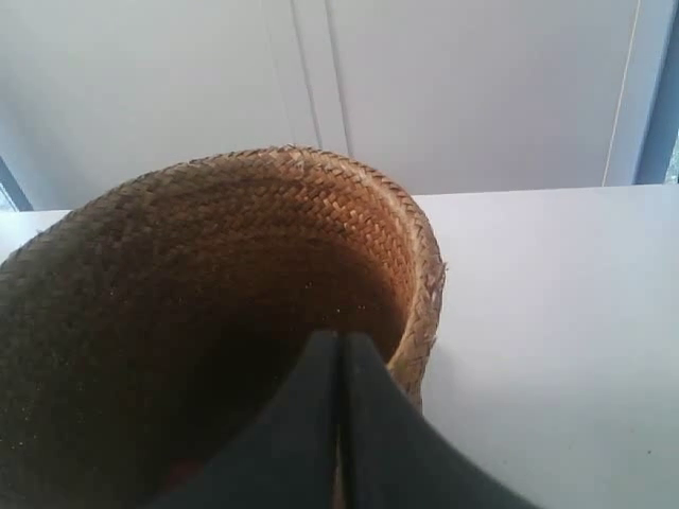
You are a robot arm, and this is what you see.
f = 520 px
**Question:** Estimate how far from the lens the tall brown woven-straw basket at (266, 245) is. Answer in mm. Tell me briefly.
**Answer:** The range from the camera to the tall brown woven-straw basket at (266, 245) is 403 mm.

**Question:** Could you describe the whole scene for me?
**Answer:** A brown woven basket with a braided rim fills much of the left side, and its inside is mostly in shadow with a hint of something reddish near the bottom. It is on a plain white surface with pale panels behind it. A dark, blurry shape, probably part of the gripper, rises from the bottom edge.

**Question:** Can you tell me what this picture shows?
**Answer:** A large brown woven basket is seen close up on a white surface, with a dark, blurry shape in front of it at the bottom of the picture.

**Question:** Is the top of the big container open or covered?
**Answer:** Open at the top

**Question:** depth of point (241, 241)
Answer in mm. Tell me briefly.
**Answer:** The depth of point (241, 241) is 402 mm.

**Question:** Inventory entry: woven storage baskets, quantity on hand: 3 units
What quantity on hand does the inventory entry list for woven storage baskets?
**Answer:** The entry lists 3 units on hand.

